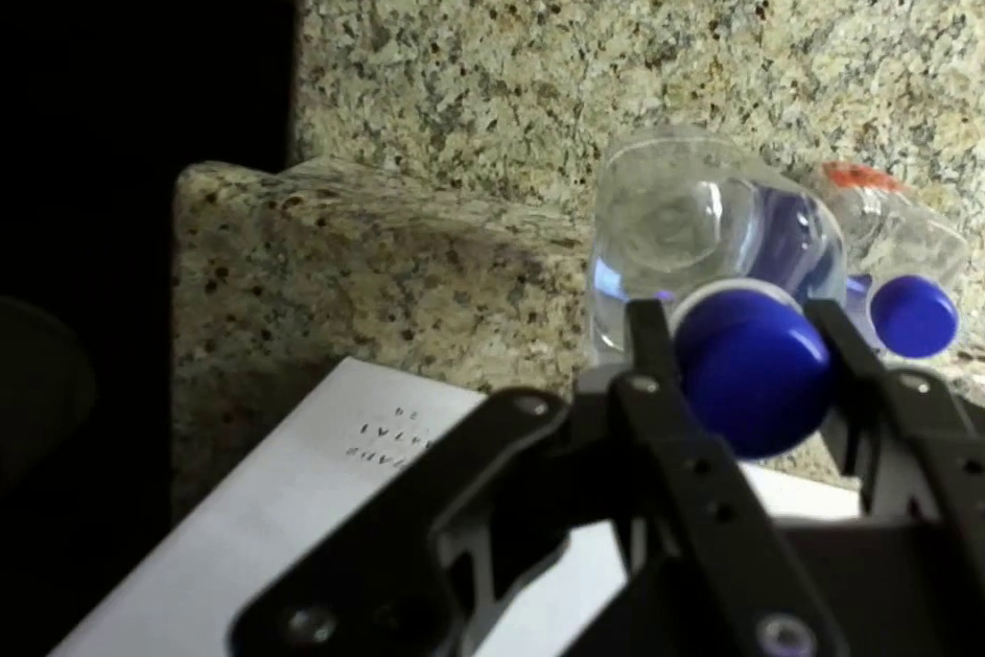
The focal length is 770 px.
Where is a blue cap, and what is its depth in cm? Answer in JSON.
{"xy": [914, 315], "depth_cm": 29.6}
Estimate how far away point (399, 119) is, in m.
0.478
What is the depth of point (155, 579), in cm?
25.6
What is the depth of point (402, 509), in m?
0.097
